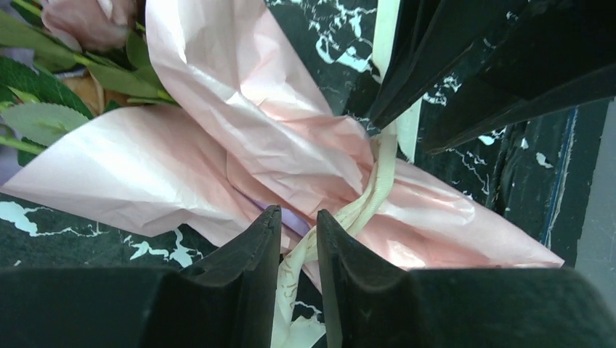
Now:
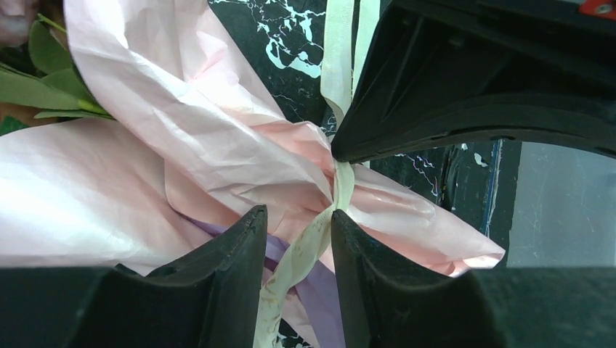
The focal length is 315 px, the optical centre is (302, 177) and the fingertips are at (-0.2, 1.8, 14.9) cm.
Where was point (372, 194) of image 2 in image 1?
[409, 188]
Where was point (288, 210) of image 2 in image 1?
[323, 197]
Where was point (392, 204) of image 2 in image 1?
[429, 199]
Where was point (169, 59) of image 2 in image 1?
[224, 64]
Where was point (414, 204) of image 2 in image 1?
[452, 202]
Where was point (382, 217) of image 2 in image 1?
[416, 212]
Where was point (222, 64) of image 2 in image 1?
[273, 63]
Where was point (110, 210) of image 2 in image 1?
[181, 171]
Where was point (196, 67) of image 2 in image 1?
[250, 67]
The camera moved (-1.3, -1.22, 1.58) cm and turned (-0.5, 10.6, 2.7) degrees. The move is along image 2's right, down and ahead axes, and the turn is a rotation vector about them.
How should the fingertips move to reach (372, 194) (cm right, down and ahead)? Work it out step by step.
Match in image 1: (409, 188)
Lens distortion: small
With the camera's turn undone = (409, 188) rotated by (0.5, -10.6, -2.7) degrees = (347, 181)
Disparity in x = 347 - 372 = -25 px
Pixels from centre = 347 - 302 = 45 px
Depth = (focal length × move right - pixels from centre × move ahead) / disparity = (315 × (-1.3) - 45 × 1.58) / (-25) = (-409.5 - 71.1) / (-25) = -480.6 / (-25) = 19.2 cm
Right of the camera = (x - centre x) × depth / focal length = (372 - 302) × 19.2 / 315 = 4.3 cm
Down from the camera = (y - centre y) × depth / focal length = (194 - 177) × 19.2 / 315 = 1.0 cm
Offset = (right, down, depth) - fingertips = (4.3, 1.0, 19.2) - (-0.2, 1.8, 14.9) = (4.5, -0.8, 4.3) cm
Between the fingers? no
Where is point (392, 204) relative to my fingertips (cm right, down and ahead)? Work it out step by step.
Match in image 1: (429, 199)
Lens distortion: small
With the camera's turn undone = (429, 199) rotated by (0.5, -10.6, -2.7) degrees = (366, 191)
Disparity in x = 366 - 392 = -26 px
Pixels from centre = 366 - 302 = 64 px
Depth = (focal length × move right - pixels from centre × move ahead) / disparity = (315 × (-1.3) - 64 × 1.58) / (-26) = (-409.5 - 101.12) / (-26) = -510.62 / (-26) = 19.6 cm
Right of the camera = (x - centre x) × depth / focal length = (392 - 302) × 19.6 / 315 = 5.6 cm
Down from the camera = (y - centre y) × depth / focal length = (204 - 177) × 19.6 / 315 = 1.7 cm
Offset = (right, down, depth) - fingertips = (5.6, 1.7, 19.6) - (-0.2, 1.8, 14.9) = (5.8, -0.1, 4.7) cm
Between the fingers? no
